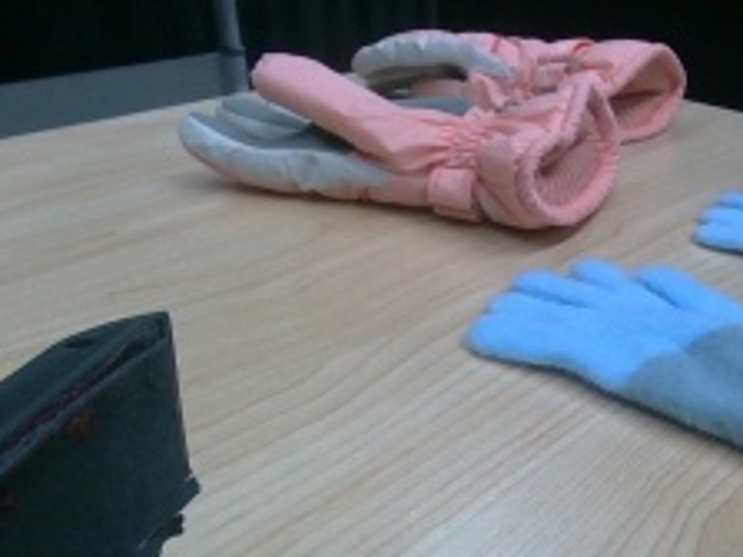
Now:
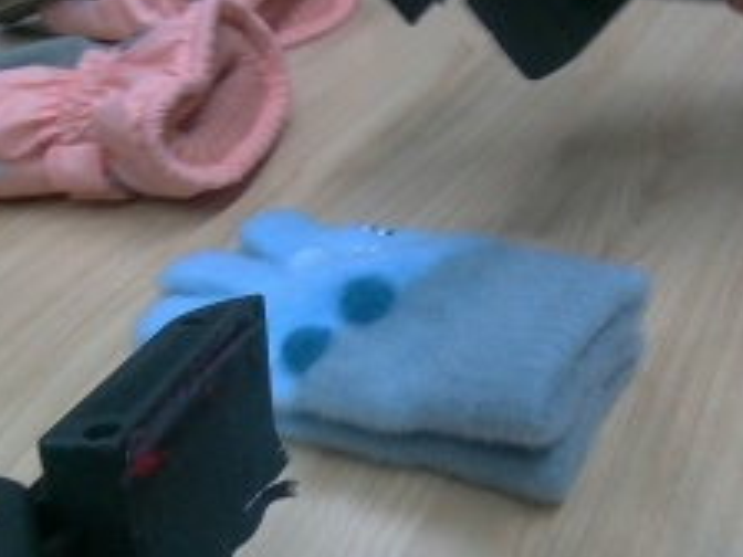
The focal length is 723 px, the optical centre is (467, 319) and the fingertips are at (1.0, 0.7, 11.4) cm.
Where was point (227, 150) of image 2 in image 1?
[568, 200]
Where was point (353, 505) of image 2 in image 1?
[669, 465]
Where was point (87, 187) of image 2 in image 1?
[454, 203]
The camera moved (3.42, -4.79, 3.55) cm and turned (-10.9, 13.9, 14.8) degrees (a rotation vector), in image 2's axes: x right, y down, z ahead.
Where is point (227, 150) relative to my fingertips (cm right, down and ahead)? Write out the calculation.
Match in image 1: (568, 200)
Lens distortion: small
With the camera's turn undone = (568, 200) rotated by (10.9, -13.9, -14.8) degrees = (340, 53)
Parallax in x = 340 − 227 = 113 px
Pixels from centre = 340 − 467 = -127 px
Depth = (focal length × move right − pixels from centre × move ahead) / parallax = (723 × 3.42 − (-127) × 3.55) / 113 = (2472.66 − (-450.85)) / 113 = 2923.51 / 113 = 25.9 cm
Right of the camera = (x − centre x) × depth / focal length = (227 − 467) × 25.9 / 723 = -8.6 cm
Down from the camera = (y − centre y) × depth / focal length = (150 − 319) × 25.9 / 723 = -6.1 cm
Offset = (right, down, depth) − fingertips = (-8.6, -6.1, 25.9) − (1.0, 0.7, 11.4) = (-9.6, -6.8, 14.5) cm
Would closing now pinch that exact spot? no
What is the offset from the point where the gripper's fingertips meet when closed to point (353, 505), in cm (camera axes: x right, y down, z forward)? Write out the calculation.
Match in image 1: (669, 465)
Lens distortion: small
With the camera's turn undone = (669, 465) rotated by (10.9, -13.9, -14.8) degrees = (500, 292)
Parallax in y = 292 − 505 = -213 px
Pixels from centre = 292 − 319 = -27 px
Depth = (focal length × move down − pixels from centre × move ahead) / parallax = (723 × (-4.79) − (-27) × 3.55) / (-213) = (-3463.17 − (-95.85)) / (-213) = -3367.32 / (-213) = 15.8 cm
Right of the camera = (x − centre x) × depth / focal length = (353 − 467) × 15.8 / 723 = -2.5 cm
Down from the camera = (y − centre y) × depth / focal length = (505 − 319) × 15.8 / 723 = 4.1 cm
Offset = (right, down, depth) − fingertips = (-2.5, 4.1, 15.8) − (1.0, 0.7, 11.4) = (-3.5, 3.4, 4.4) cm
Would closing now pinch that exact spot? no
